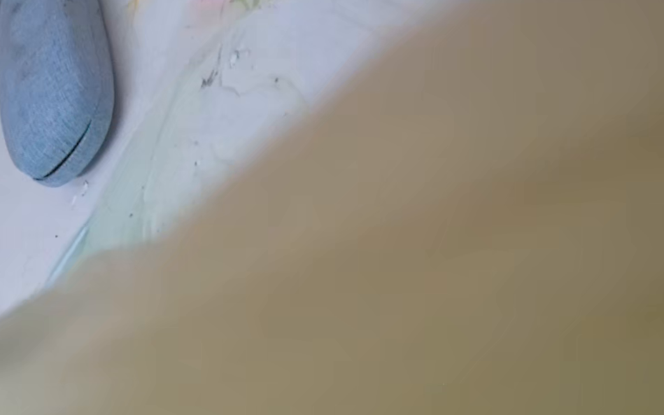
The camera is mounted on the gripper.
What depth would a depth sensor at the camera report for the spot at pixel column 139, row 194, in cm? Roughly is fine. Leave out the unit.
Answer:
20
What depth would a depth sensor at the camera report for the spot at pixel column 29, row 145, in cm? Roughly is fine. Leave out the unit.
Answer:
21
What depth would a depth sensor at the camera report for the spot at pixel column 91, row 51, in cm? Roughly is fine. Leave out the unit.
Answer:
22
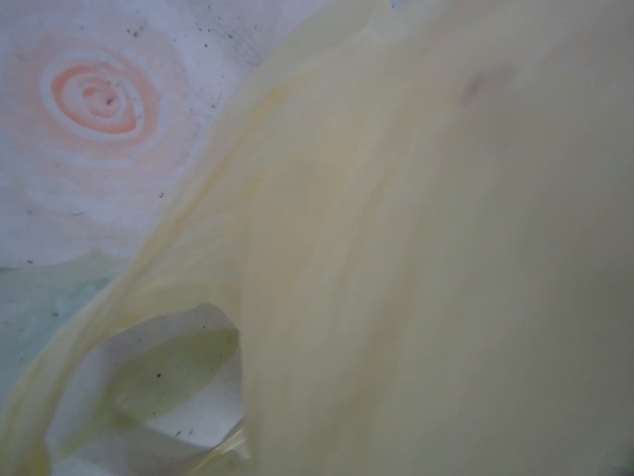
What depth would a depth sensor at the camera report for the spot at pixel column 235, row 18, in cm? Roughly is fine. Leave out the unit.
Answer:
13
What depth would a depth sensor at the camera report for the spot at pixel column 174, row 152, in cm? Roughly is fine. Leave out the unit.
Answer:
11
What depth would a depth sensor at the camera report for the spot at pixel column 106, row 144, in cm? Roughly is fine. Leave out the unit.
Answer:
10
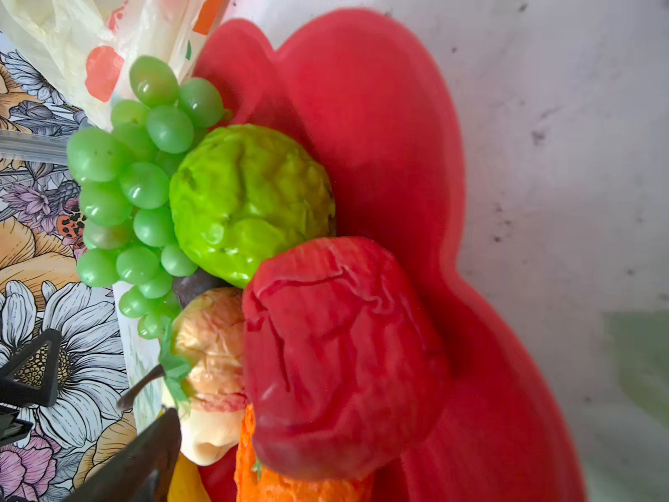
What depth would a depth sensor at the camera report for the spot at pixel column 230, row 334, in cm? Roughly is fine. Leave out the unit.
Answer:
12
What depth would a depth sensor at the camera report for the spot at pixel column 245, row 300, in cm? Roughly is fine. Leave out the unit.
Answer:
9
What depth would a depth sensor at the camera report for the spot at pixel column 22, row 154, in cm? Roughly is fine. Leave out the unit.
Answer:
60
